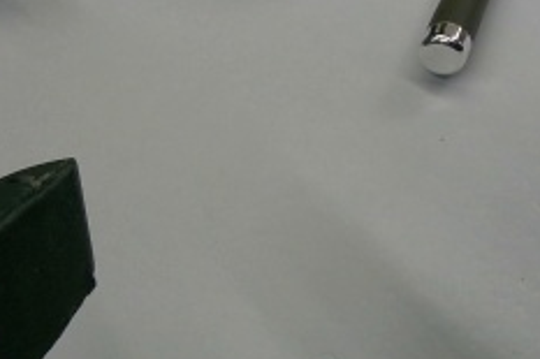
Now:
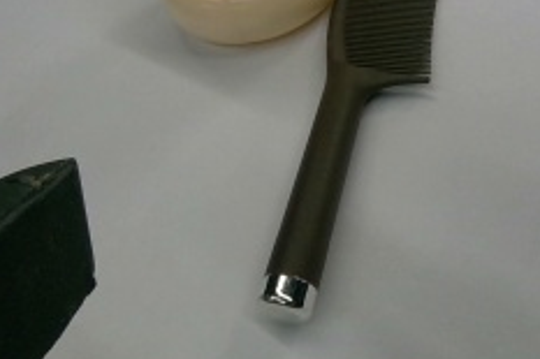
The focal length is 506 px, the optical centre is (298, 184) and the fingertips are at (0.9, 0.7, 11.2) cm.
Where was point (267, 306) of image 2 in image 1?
[428, 49]
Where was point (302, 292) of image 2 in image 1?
[462, 38]
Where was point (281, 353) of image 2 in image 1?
[431, 100]
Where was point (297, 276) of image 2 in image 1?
[460, 26]
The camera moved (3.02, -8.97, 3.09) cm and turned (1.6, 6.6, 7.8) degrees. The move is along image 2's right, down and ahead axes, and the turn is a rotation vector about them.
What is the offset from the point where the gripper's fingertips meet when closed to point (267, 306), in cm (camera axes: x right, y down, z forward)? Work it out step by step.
Match in image 1: (428, 49)
Lens distortion: small
Without the rotation = (428, 49) rotated by (-1.6, -6.6, -7.8) degrees = (349, 55)
Shift in y = 55 - 306 = -251 px
Pixels from centre = 55 - 184 = -129 px
Depth = (focal length · move down - pixels from centre · move ahead) / shift = (506 · (-8.97) - (-129) · 3.09) / (-251) = (-4538.82 - (-398.61)) / (-251) = -4140.21 / (-251) = 16.5 cm
Right of the camera = (x - centre x) · depth / focal length = (267 - 298) · 16.5 / 506 = -1.0 cm
Down from the camera = (y - centre y) · depth / focal length = (306 - 184) · 16.5 / 506 = 4.0 cm
Offset = (right, down, depth) - fingertips = (-1.0, 4.0, 16.5) - (0.9, 0.7, 11.2) = (-1.9, 3.3, 5.3) cm
Between the fingers? no
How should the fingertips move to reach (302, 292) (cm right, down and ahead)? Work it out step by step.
Match in image 1: (462, 38)
Lens distortion: small
Without the rotation = (462, 38) rotated by (-1.6, -6.6, -7.8) degrees = (379, 41)
Shift in y = 41 - 292 = -251 px
Pixels from centre = 41 - 184 = -143 px
Depth = (focal length · move down - pixels from centre · move ahead) / shift = (506 · (-8.97) - (-143) · 3.09) / (-251) = (-4538.82 - (-441.87)) / (-251) = -4096.95 / (-251) = 16.3 cm
Right of the camera = (x - centre x) · depth / focal length = (302 - 298) · 16.3 / 506 = 0.1 cm
Down from the camera = (y - centre y) · depth / focal length = (292 - 184) · 16.3 / 506 = 3.5 cm
Offset = (right, down, depth) - fingertips = (0.1, 3.5, 16.3) - (0.9, 0.7, 11.2) = (-0.8, 2.8, 5.1) cm
Between the fingers? no
